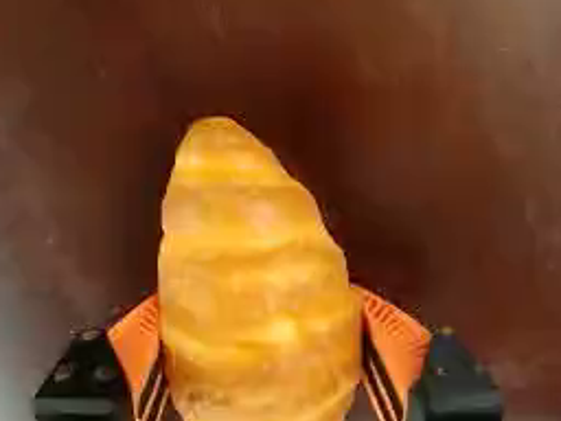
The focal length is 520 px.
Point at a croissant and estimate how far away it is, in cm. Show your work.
Position in the image: (261, 310)
Edges: (161, 325), (360, 325)
Size in pixels = 360 - 161 = 199 px
Physical size ~ 6.0 cm
Distance from the camera = focal length * physical size / size in pixels = 520 * 6.0 / 199 = 15.7 cm
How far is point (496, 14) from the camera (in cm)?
16.4
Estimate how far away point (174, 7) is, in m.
0.169
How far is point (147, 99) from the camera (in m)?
0.177
